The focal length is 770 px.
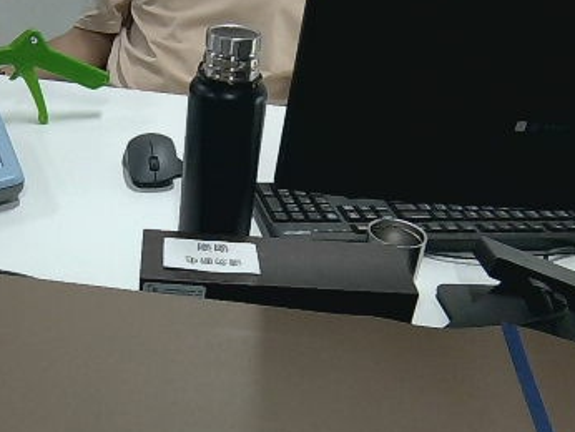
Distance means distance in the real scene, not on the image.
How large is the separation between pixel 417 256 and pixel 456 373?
0.26 metres

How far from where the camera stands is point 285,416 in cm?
43.2

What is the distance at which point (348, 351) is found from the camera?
494 millimetres

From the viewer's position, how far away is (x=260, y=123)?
27.18 inches

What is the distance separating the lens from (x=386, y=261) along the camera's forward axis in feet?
2.21

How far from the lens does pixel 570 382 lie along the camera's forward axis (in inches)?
19.68

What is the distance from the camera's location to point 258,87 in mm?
677

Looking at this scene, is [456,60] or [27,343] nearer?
[27,343]

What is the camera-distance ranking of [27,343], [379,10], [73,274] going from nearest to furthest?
[27,343] < [379,10] < [73,274]

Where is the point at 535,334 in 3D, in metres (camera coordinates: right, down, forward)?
(0.167, 0.081, 0.537)

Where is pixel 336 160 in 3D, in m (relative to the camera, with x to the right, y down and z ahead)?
(0.037, -0.043, 0.609)

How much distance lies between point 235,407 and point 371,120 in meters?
0.26

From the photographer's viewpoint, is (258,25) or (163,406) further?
(258,25)

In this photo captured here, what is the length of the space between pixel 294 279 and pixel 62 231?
0.925ft

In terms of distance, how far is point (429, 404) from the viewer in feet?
1.51

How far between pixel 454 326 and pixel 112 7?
1033mm

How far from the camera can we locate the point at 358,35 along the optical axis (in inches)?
22.27

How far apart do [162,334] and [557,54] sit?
1.152ft

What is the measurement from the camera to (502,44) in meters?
0.58

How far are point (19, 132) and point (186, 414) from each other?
66.1 centimetres

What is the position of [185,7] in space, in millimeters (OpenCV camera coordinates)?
(-184, -373, 1388)

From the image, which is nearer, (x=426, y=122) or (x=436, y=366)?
(x=436, y=366)

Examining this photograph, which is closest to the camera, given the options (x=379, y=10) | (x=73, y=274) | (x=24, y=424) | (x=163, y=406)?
(x=24, y=424)
